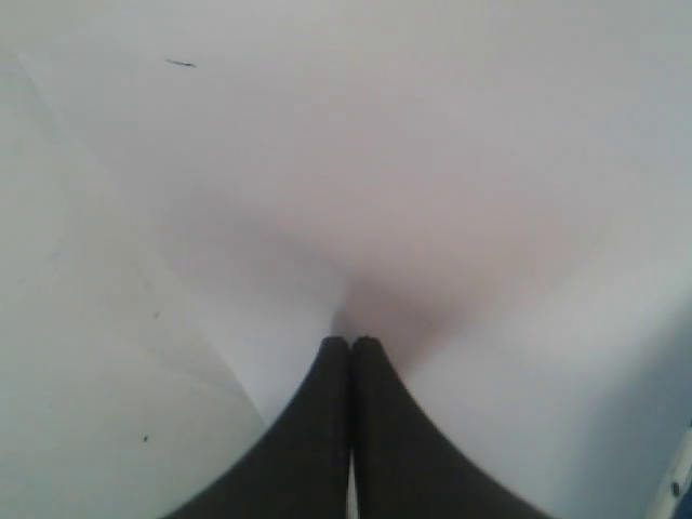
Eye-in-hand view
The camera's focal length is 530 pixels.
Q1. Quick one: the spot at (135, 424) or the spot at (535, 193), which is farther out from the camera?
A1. Of the spot at (535, 193) and the spot at (135, 424), the one farther from the camera is the spot at (535, 193).

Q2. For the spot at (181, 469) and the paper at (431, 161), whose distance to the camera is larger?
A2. Between the spot at (181, 469) and the paper at (431, 161), the object deeper in the scene is the paper at (431, 161).

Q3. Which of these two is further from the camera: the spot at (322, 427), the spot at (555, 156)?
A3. In terms of distance to the camera, between the spot at (322, 427) and the spot at (555, 156) the larger belongs to the spot at (555, 156).

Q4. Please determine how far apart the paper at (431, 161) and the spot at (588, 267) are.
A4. The vector from the paper at (431, 161) to the spot at (588, 267) has a length of 5.2 centimeters.

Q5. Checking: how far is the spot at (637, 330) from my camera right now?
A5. The spot at (637, 330) lies at roughly 14.3 centimeters from the camera.

